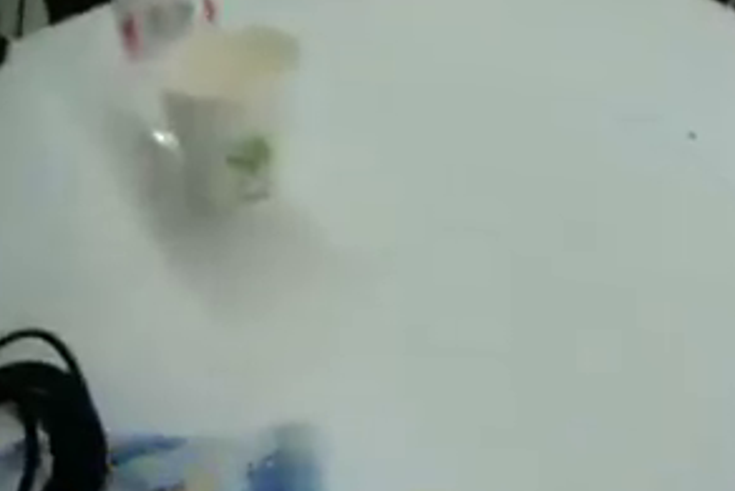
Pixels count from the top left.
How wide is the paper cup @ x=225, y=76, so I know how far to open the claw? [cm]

roughly 5.2 cm

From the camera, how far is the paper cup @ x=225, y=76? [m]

roughly 0.219 m

